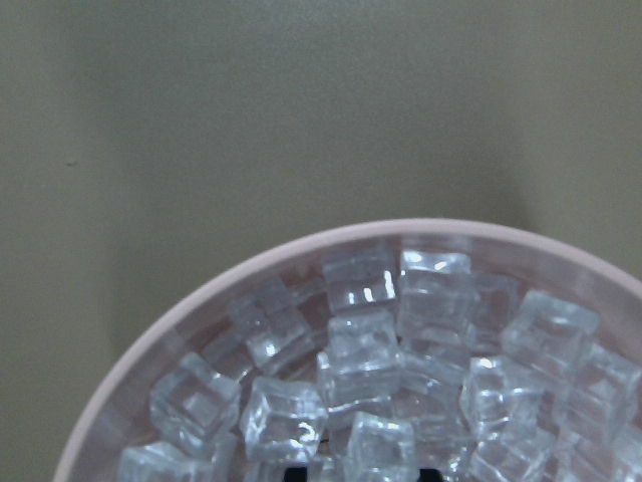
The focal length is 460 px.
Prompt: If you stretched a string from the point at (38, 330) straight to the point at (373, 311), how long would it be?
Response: About 0.168m

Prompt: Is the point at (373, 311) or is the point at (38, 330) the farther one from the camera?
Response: The point at (38, 330)

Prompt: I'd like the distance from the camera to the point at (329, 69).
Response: About 0.209m

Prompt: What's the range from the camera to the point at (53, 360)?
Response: About 0.219m

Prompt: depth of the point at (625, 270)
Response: About 0.214m

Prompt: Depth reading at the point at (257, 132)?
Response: About 0.211m

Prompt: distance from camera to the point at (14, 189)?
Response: About 0.214m

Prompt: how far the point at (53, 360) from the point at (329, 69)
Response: About 0.187m

